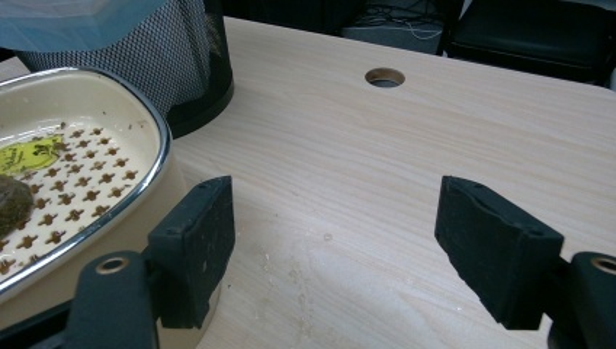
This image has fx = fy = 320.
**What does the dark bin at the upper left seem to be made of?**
Its side seems to be made of metal mesh.

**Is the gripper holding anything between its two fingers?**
No, nothing is between them.

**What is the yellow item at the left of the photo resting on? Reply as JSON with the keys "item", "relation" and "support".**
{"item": "yellow item", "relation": "on", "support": "cream tray with cross-shaped holes"}

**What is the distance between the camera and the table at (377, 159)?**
29.9 cm.

